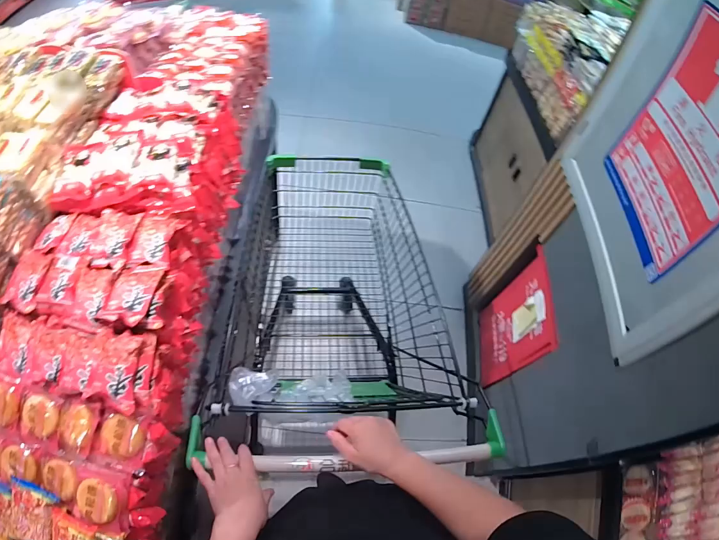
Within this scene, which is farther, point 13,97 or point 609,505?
point 609,505

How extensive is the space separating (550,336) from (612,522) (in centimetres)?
59.7

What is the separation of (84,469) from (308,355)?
998 mm

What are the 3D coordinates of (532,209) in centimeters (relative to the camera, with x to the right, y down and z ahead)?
(58.8, -20.7, 123.0)

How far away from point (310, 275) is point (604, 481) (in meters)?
1.276

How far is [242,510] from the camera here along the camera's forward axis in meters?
0.445

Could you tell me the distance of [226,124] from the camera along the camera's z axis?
2.308 ft

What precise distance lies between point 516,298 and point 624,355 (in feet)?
2.150

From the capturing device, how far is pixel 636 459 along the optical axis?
0.751m

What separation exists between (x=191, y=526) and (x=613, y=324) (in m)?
1.029

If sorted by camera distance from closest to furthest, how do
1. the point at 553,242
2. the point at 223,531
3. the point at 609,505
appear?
the point at 223,531
the point at 609,505
the point at 553,242

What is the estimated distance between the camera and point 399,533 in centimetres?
48.4

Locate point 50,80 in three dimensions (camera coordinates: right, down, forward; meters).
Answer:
(-0.530, -0.352, 0.473)

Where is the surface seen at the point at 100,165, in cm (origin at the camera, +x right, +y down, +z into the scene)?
(-40.9, -17.5, 51.5)

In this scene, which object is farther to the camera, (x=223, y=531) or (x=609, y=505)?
(x=609, y=505)

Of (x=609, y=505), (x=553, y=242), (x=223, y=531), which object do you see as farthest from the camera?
(x=553, y=242)

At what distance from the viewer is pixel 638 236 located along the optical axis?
0.710 m

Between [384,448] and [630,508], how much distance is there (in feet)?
2.633

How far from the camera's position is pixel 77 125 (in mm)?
536

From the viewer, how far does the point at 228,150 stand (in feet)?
2.397

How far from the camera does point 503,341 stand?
4.544 ft

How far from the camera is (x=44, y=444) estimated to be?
0.331 metres
